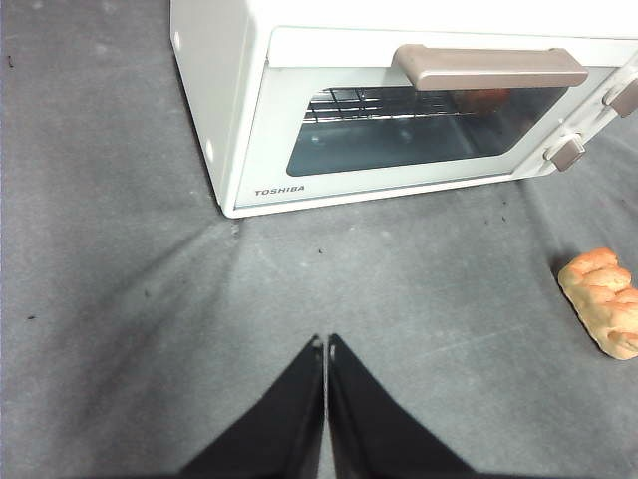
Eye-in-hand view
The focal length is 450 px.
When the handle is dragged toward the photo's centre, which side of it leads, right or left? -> Left.
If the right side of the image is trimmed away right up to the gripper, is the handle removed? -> Yes.
